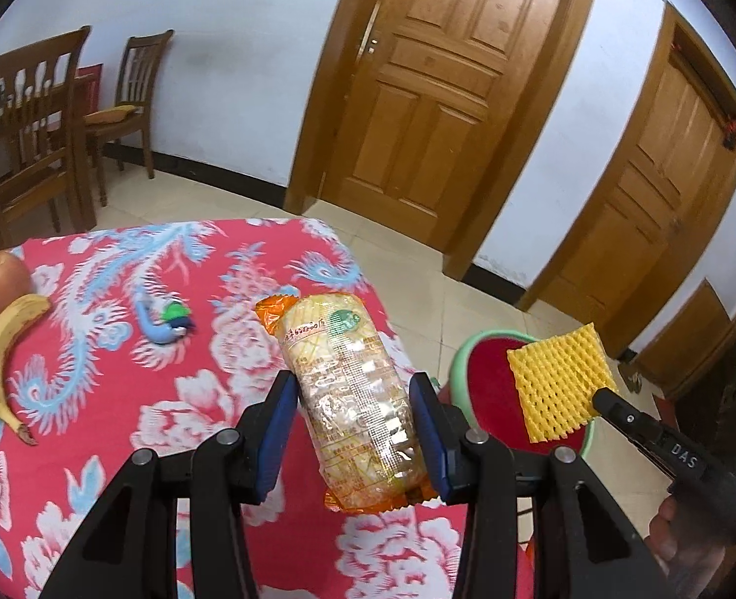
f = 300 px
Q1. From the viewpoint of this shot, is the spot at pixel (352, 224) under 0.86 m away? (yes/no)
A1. No.

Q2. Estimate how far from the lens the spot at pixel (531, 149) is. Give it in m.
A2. Its depth is about 1.019 m.

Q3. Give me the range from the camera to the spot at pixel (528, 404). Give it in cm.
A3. Around 18.4 cm.

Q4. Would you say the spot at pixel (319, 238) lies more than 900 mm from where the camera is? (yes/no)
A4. No.

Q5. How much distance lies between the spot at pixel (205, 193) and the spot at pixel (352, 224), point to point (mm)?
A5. Approximately 830 mm.

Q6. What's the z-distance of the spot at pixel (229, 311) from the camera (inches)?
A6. 10.9 in, roughly.

